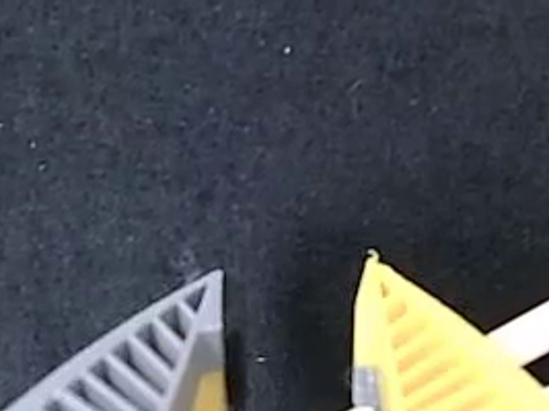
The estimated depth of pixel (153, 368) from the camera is 109 mm.
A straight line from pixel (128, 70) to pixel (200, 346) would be 46 mm long.
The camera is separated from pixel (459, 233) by 131 mm.
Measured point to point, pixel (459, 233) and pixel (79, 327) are 58 mm apart.
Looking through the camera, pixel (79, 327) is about 142 mm away.
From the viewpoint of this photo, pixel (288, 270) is 136 mm away.
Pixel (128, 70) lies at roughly 139 mm from the camera.
